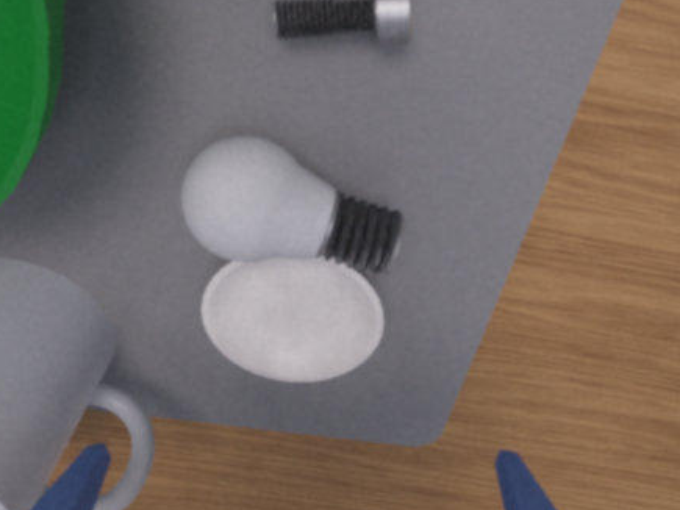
Prompt: The bowl @ (293,318) — depth? Use a full sentence.
Response: The camera is separated from the bowl @ (293,318) by 0.237m.

Prompt: How distant is the bulb @ (282,210) from point (479,140)? Use a full sentence.
Response: The real-world distance between point (479,140) and the bulb @ (282,210) is approximately 0.077m.

Prompt: The bolt @ (344,16) and the mug @ (22,395): distance? Use a full sentence.
Response: The Euclidean distance from the bolt @ (344,16) to the mug @ (22,395) measures 0.173m.

Prompt: What's the length of the vector from the bowl @ (293,318) to point (175,83)? Use a full sentence.
Response: distance from the bowl @ (293,318) to point (175,83) is roughly 0.111m

Prompt: I'd like the distance from the camera to the bulb @ (282,210). Use a full sentence.
Response: The depth at the bulb @ (282,210) is 0.164m.

Prompt: Nearer to camera: the mug @ (22,395), or point (460,402)? Use a full sentence.
Response: Out of the mug @ (22,395) and point (460,402), closest to the camera is the mug @ (22,395).

Prompt: Of point (96,374) and the bolt @ (344,16), which has the smaller depth? Use a full sentence.
Response: Of point (96,374) and the bolt @ (344,16), nearest the camera position is the bolt @ (344,16).

Prompt: How far away does point (302,401) sit from the point where this was shot? Use a full sentence.
Response: The distance from the camera to point (302,401) is 0.278m.

